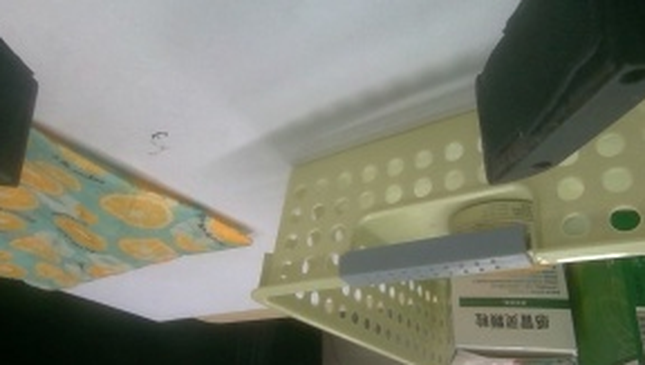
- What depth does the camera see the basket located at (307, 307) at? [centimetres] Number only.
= 28.8
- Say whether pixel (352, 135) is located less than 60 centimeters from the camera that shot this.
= Yes.
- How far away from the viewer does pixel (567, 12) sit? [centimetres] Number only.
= 6.5
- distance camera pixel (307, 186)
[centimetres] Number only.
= 27.5
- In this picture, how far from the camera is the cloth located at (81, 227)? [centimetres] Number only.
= 39.3
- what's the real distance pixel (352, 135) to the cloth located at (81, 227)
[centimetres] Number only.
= 25.9
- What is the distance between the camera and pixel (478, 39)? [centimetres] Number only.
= 19.9
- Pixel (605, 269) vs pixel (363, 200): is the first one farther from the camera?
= Yes.
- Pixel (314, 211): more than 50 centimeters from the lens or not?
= No.
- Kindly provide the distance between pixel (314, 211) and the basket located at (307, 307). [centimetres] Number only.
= 6.4
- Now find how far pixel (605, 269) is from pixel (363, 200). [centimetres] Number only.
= 16.4
